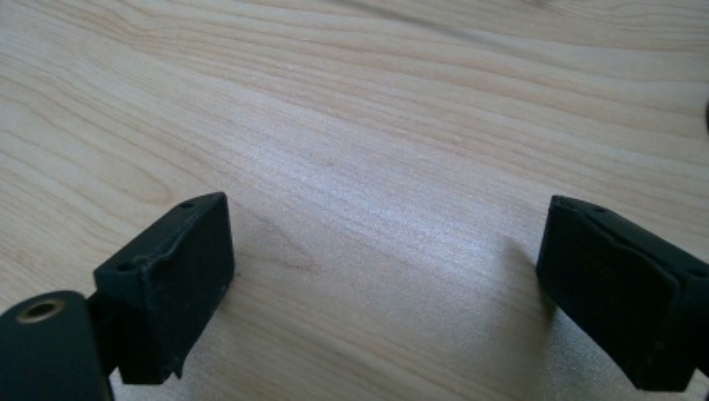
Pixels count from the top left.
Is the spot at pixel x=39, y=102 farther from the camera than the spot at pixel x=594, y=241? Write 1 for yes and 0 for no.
1
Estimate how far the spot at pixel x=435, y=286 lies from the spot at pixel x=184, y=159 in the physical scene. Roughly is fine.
9 cm.
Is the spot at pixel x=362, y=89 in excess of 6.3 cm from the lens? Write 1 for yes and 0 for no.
1
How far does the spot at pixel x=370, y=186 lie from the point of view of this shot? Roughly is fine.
11 cm.
